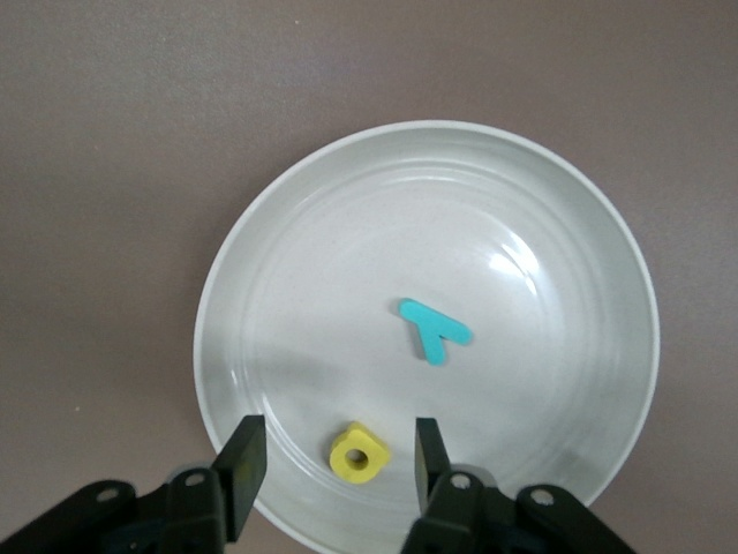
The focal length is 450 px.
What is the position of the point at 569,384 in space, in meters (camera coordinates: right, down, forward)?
(0.093, 0.050, 0.210)

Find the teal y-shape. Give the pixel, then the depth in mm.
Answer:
(436, 328), 203 mm

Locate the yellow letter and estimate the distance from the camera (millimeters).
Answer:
(356, 451), 214 millimeters

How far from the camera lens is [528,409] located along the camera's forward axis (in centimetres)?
21.4

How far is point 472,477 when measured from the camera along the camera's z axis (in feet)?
0.38

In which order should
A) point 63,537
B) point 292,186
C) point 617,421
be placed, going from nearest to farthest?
point 63,537 < point 292,186 < point 617,421

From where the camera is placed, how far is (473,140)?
18.0cm

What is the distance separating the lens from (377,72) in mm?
197

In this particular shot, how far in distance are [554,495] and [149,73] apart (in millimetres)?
218

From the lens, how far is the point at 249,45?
193mm

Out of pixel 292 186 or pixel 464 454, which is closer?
pixel 292 186

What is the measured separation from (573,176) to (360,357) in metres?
0.12

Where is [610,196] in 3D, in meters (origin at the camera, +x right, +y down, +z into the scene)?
(0.112, -0.038, 0.208)

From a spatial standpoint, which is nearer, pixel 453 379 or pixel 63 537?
pixel 63 537

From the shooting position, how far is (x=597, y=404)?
0.20 m

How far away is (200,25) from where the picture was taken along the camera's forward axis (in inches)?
7.54

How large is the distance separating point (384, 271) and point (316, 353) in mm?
49

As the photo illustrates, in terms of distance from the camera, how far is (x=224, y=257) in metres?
0.18

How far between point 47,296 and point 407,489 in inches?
7.60
